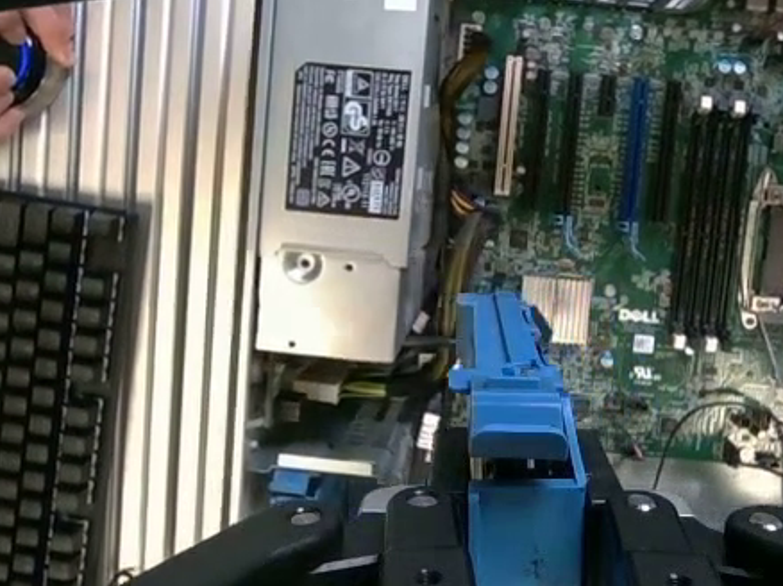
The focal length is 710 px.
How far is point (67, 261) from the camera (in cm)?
45.6
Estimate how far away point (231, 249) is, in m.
0.488
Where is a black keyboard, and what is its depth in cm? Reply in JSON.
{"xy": [6, 411], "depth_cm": 46.7}
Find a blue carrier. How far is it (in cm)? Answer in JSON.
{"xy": [524, 454], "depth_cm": 12.0}
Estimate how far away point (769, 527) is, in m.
0.102
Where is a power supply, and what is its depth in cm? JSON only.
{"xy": [349, 161], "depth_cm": 31.0}
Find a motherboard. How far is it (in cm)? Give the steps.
Position in the image: (732, 204)
Edge pixels: (705, 458), (711, 6)
Size in pixels = √((711 - 705)² + (458 - 6)²) = 452 px
Real size ≈ 29.7 cm
Depth = focal length × real size / size in pixels = 710 × 29.7 / 452 = 46.7 cm
